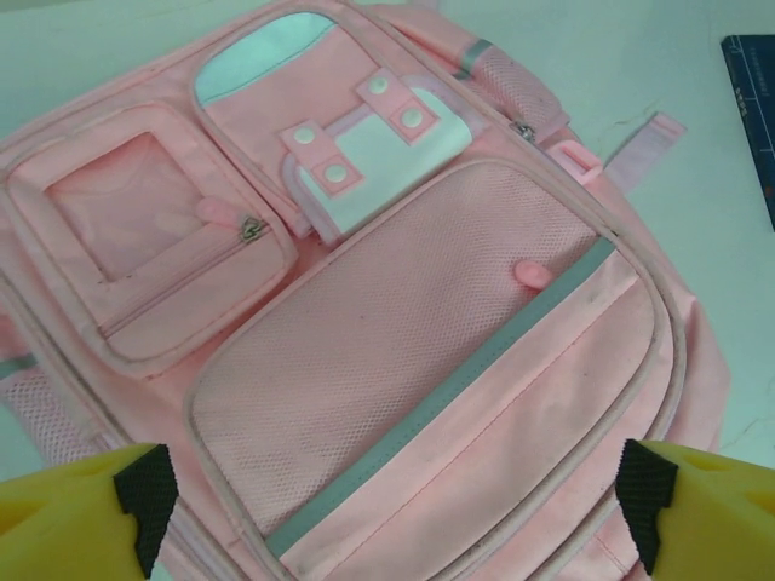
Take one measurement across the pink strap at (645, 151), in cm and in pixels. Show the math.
Physical size ≈ 2.8 cm
Endpoints: (630, 138), (656, 161)
Apparent size = sqrt((656 - 630)^2 + (161 - 138)^2) = 35 px
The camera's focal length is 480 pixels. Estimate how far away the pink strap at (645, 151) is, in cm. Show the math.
Depth = focal length * physical size / apparent size = 480 * 2.8 / 35 = 38.4 cm
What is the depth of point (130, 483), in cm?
8.0
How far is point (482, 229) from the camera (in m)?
0.250
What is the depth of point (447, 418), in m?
0.209
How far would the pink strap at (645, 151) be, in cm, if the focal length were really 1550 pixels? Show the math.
Depth = focal length * physical size / apparent size = 1550 * 2.8 / 35 = 124.0 cm
